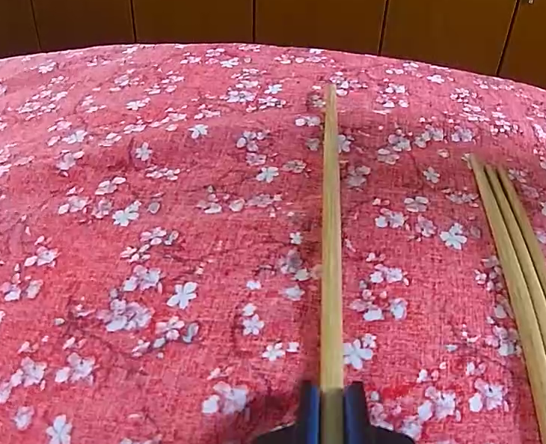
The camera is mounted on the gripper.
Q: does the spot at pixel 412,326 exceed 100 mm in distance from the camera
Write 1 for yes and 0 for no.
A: 1
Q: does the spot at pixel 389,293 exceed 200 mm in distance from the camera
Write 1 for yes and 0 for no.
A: 0
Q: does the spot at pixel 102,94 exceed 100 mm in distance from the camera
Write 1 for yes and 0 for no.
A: 1
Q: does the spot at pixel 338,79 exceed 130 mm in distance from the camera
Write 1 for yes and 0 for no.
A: 1
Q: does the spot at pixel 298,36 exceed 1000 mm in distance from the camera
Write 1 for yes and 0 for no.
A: 1
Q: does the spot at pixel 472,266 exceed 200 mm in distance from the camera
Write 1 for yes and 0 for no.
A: 0
